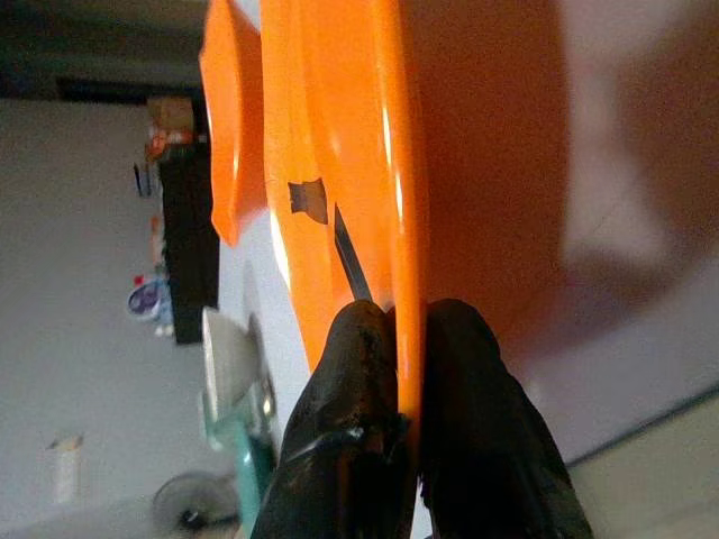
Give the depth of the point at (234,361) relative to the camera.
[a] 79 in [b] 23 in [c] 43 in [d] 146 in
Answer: b
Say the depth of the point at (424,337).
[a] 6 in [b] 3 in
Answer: b
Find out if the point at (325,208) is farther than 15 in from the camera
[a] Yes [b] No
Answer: b
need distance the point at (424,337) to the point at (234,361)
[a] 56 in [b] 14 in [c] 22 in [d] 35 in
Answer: c
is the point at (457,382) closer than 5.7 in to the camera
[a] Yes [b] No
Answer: a
